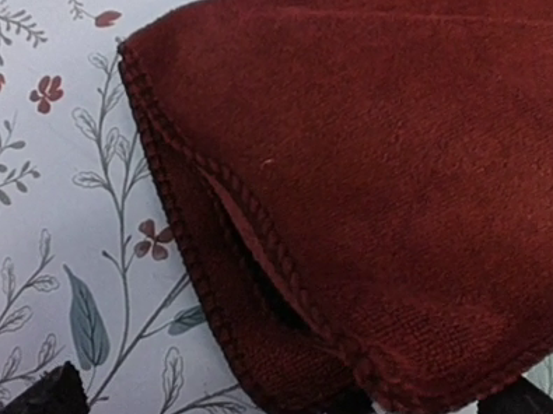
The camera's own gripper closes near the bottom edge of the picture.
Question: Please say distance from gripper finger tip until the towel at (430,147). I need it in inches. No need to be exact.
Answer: 3 inches

